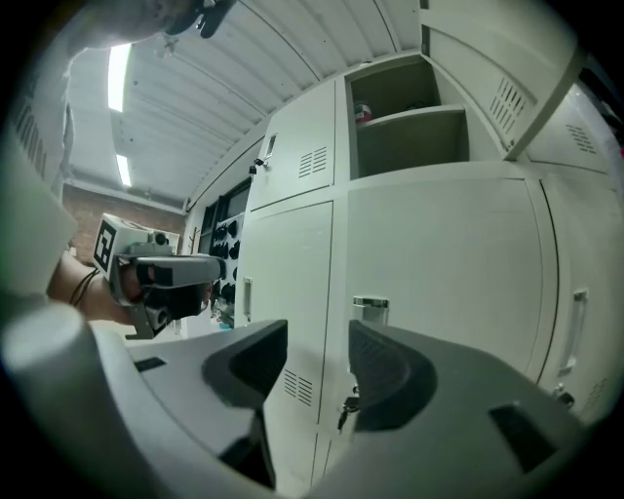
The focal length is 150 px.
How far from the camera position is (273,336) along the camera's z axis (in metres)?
0.082

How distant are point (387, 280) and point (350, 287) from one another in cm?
5.1

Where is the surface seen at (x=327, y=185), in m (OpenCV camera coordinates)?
(0.020, -0.113, 0.252)

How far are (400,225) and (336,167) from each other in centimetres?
15.6

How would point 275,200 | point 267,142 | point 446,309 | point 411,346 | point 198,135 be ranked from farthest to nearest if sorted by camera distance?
point 198,135, point 267,142, point 275,200, point 446,309, point 411,346

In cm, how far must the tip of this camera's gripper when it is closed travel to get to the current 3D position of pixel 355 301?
10.6

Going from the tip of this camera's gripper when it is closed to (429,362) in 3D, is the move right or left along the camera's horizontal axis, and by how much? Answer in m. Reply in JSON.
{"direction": "right", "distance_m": 0.050}

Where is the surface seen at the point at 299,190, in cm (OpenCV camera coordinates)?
(-3.4, -11.9, 28.9)

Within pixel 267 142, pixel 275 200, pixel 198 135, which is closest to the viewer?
pixel 275 200

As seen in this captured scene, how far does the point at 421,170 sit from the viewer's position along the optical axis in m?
0.164

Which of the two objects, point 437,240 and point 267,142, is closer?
point 437,240

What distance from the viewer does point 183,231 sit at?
10.958 feet

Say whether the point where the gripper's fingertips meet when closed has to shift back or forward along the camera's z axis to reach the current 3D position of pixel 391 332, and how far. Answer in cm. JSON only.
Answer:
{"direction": "back", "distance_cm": 3.8}

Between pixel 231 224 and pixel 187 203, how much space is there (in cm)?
272.1

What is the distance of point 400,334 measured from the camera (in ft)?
0.213

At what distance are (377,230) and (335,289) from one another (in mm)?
103

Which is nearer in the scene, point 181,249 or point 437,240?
point 437,240

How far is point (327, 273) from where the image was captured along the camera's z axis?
0.223 meters

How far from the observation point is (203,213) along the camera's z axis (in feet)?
10.259

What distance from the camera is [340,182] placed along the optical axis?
0.236 meters

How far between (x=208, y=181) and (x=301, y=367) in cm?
334.9

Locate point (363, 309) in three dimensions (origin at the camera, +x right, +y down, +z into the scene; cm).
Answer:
(6.2, 8.1, 18.2)

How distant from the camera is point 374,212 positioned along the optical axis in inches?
7.70

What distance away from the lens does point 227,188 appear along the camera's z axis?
94.38 inches

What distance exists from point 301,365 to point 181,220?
16.428ft

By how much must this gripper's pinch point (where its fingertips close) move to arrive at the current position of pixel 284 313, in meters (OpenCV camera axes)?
(-0.053, 0.069, 0.152)
